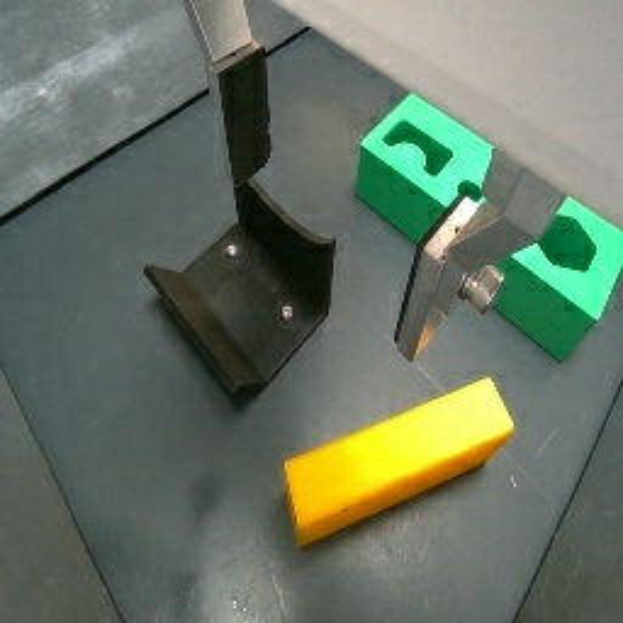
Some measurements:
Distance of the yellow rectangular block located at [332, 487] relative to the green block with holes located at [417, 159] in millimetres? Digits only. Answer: 248
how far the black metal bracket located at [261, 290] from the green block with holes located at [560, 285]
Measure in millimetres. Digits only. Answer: 248
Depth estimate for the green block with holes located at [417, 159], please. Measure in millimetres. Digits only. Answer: 362
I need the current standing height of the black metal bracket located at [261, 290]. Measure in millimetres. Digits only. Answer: 60
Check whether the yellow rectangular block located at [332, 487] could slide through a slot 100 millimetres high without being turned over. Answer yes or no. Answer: yes
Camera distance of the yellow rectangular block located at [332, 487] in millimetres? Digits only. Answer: 231
